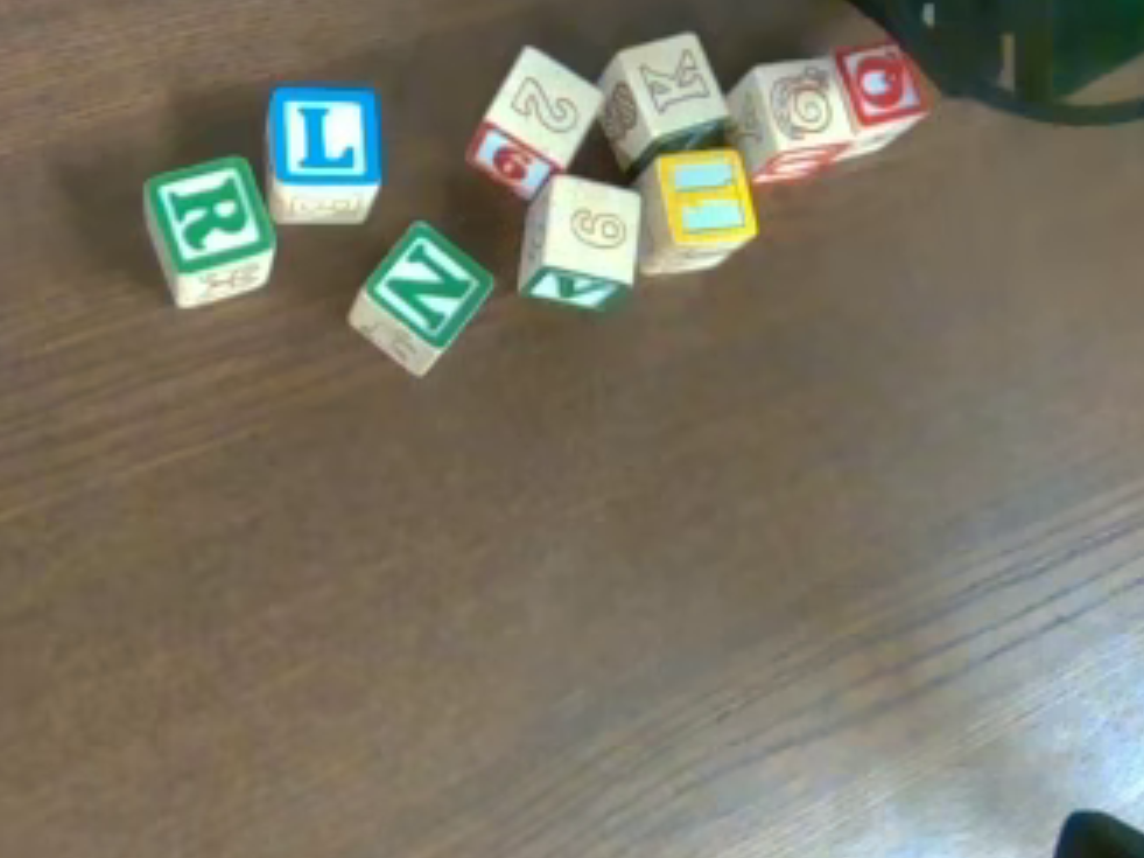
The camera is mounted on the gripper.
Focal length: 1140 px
Does the neighbour cube at (428, 288) surpass 7.6 cm in width?
=> No.
Is the blue-faced cube at (327, 134) more than 1 cm wide, edge to edge?
=> Yes.
What is the true 3D distance from the neighbour cube at (428, 288) to the blue-faced cube at (327, 134)? Give it in centimeters. Number only.
=> 5.4
Please tell me the depth of the neighbour cube at (428, 288) as seen from the camera. Give it in centimeters. Number only.
=> 33.4
What depth does the camera see the blue-faced cube at (327, 134) at? Give it in centimeters. Number only.
=> 33.3
